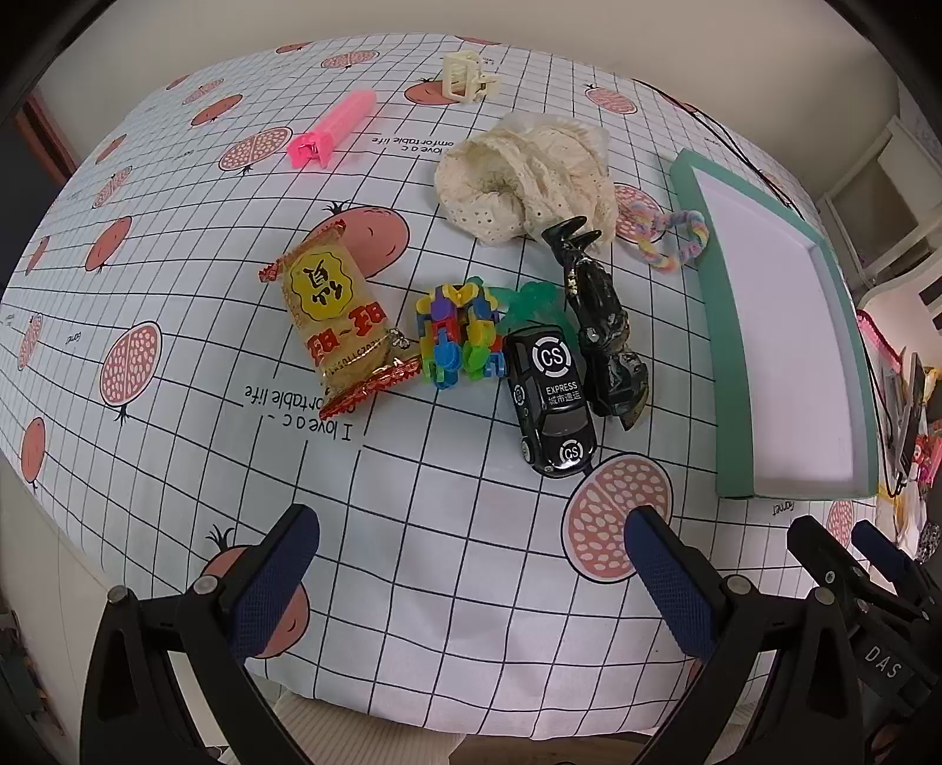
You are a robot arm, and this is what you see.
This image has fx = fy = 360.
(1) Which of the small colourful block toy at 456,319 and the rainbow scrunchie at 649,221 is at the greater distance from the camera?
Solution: The rainbow scrunchie.
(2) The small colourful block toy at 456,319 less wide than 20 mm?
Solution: No.
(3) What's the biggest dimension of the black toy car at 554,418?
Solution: About 69 mm.
